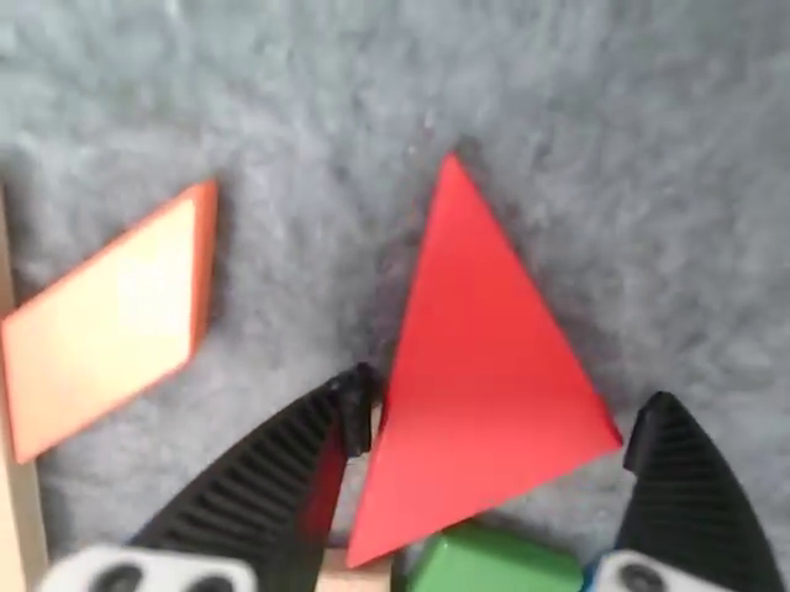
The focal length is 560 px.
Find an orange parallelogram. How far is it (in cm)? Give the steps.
Pixel: (112, 321)
Opposite edges: (77, 266), (158, 381)
Size in the image = sqrt((158 - 77)**2 + (381 - 266)**2) = 141 px
True size ~ 2.6 cm
Depth = focal length * true size / size in the image = 560 * 2.6 / 141 = 10.3 cm
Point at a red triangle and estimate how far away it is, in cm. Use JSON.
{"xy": [482, 358], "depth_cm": 10.7}
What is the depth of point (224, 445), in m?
0.125
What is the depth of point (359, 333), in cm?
11.3
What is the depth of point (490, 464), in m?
0.115
